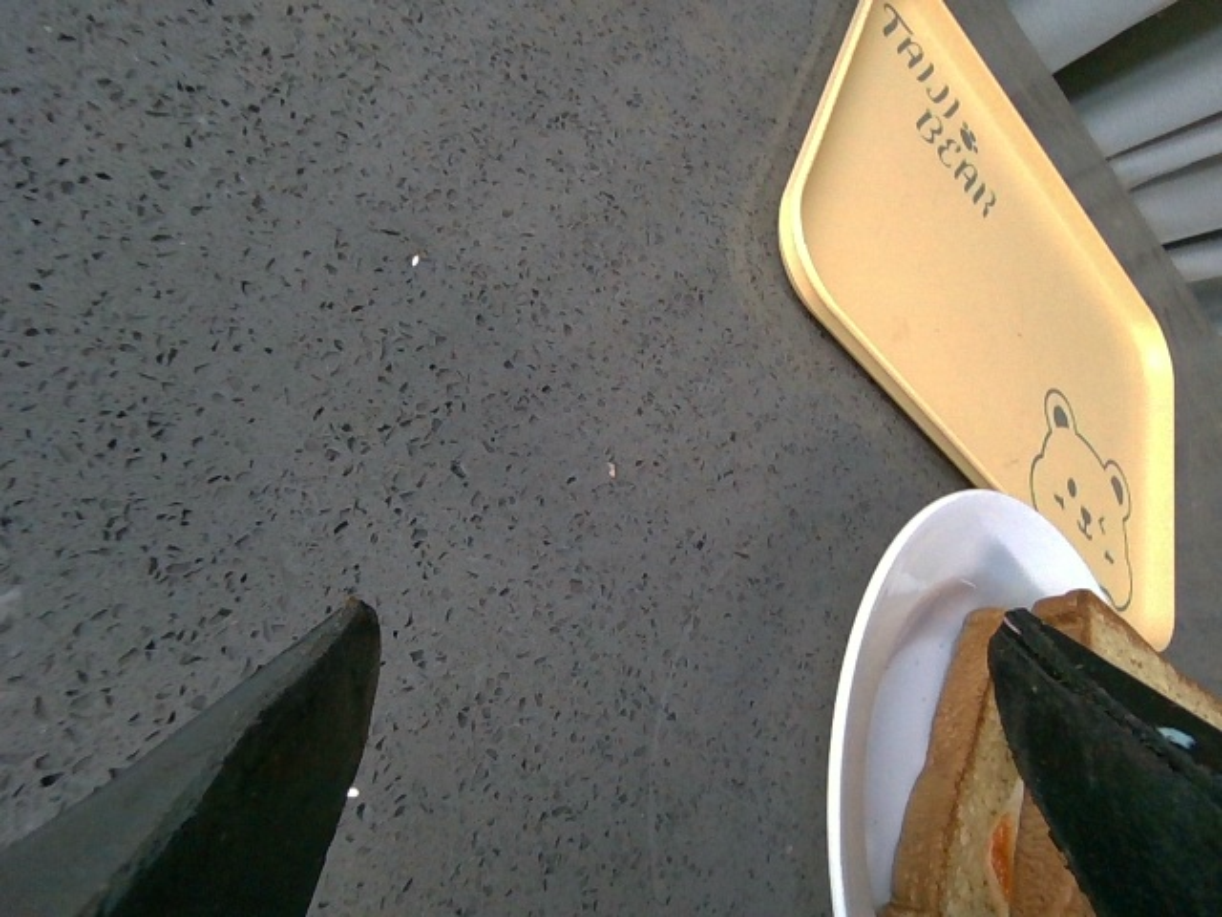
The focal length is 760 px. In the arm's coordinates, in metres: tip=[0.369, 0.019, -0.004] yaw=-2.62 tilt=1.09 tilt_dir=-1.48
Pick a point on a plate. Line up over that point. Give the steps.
Plate: at (898, 690)
Spot straight below the gripper: (408, 685)
Offset right in the image ≈ 0.164 m
Offset up in the image ≈ 0.013 m
Image right, in the arm's axes = (cos(yaw), sin(yaw)) = (cos(-2.62), sin(-2.62)) = (-0.867, -0.498)
Image up, in the arm's axes = (-sin(yaw), cos(yaw)) = (0.498, -0.867)
Move = offset right * image right + offset up * image up = 0.164 * (-0.867, -0.498) + 0.013 * (0.498, -0.867) = (-0.136, -0.093) m
New position = tip + move = (0.369, 0.019) + (-0.136, -0.093) = (0.233, -0.074) m
Length of the move = sqrt((-0.136)^2 + (-0.093)^2) = 0.165 m
Lined up to begin with (within 0.02 m)? 0.165 >= 0.02, so no
